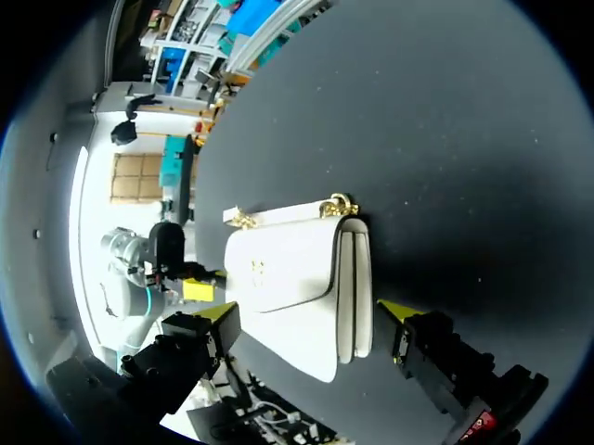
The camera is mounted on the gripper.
Which is more close to camera, the bag at (292, 279) or pixel (250, 275)? the bag at (292, 279)
How far away from the viewer does pixel (399, 221) sit? Answer in mm. 138 mm
Check whether the distance from the camera to pixel (187, 166) exceeds 600 mm. yes
Please tell me the depth of pixel (355, 384) as seen from the camera. Answer in mm. 160 mm
Is the distance from the camera to pixel (198, 273) greater than the distance to pixel (173, 171)? no
How far from the camera would you say pixel (233, 130) is? Answer in mm. 390 mm
